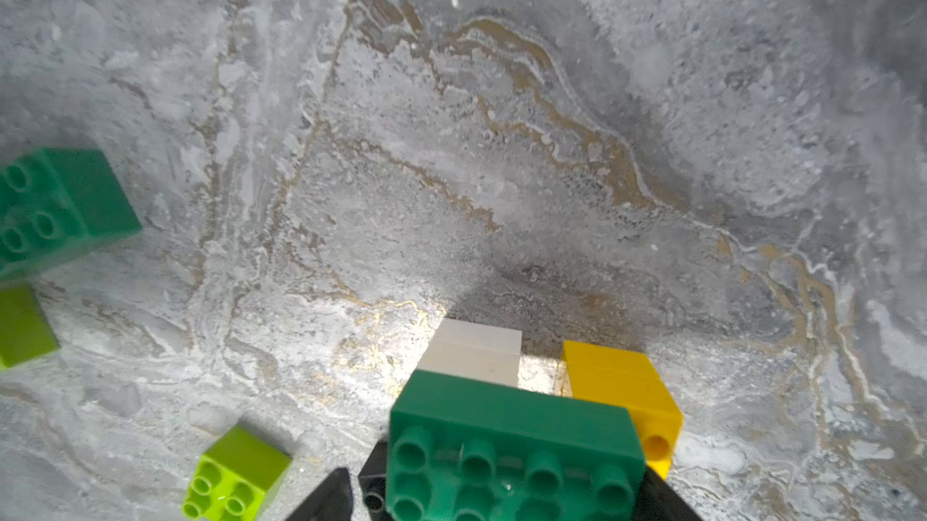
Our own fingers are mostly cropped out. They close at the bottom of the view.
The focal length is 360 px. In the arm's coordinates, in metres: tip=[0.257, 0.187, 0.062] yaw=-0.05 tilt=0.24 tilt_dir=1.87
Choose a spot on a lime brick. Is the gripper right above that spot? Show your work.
Lime brick: pixel (238, 474)
Spot straight below the gripper: (497, 488)
Error right in the image ≈ -0.115 m
Error up in the image ≈ -0.039 m (measured parallel to the ground, though from here the point appears above the landing spot)
Image right, in the arm's axes = (cos(yaw), sin(yaw)) = (cos(-0.05), sin(-0.05)) = (0.999, -0.050)
Image up, in the arm's axes = (-sin(yaw), cos(yaw)) = (0.050, 0.999)
Move = error right × image right + error up × image up = -0.115 × (0.999, -0.050) + (-0.039) × (0.050, 0.999) = (-0.117, -0.033) m
Target = tip + move = (0.257, 0.187) + (-0.117, -0.033) = (0.140, 0.154) m
Distance to move = √((-0.117)² + (-0.033)²) = 0.122 m
Lined up (within 0.02 m)? 0.122 ≥ 0.02, so no
